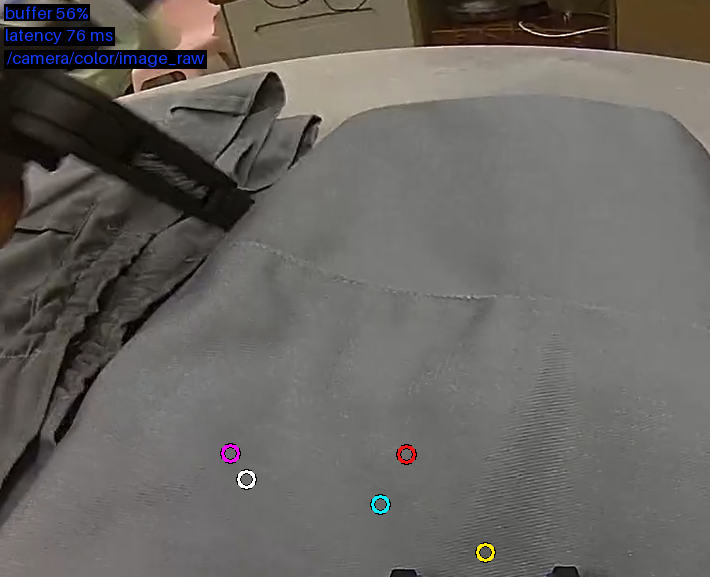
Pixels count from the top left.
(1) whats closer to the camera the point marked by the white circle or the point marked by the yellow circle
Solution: The point marked by the yellow circle
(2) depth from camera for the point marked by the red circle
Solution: Roughly 11.6 cm
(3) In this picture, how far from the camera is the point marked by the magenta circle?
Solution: Roughly 12.6 cm
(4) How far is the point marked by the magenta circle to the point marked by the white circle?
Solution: Roughly 0.9 cm
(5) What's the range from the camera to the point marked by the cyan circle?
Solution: Roughly 10.8 cm
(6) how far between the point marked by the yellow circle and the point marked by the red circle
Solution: Roughly 2.8 cm
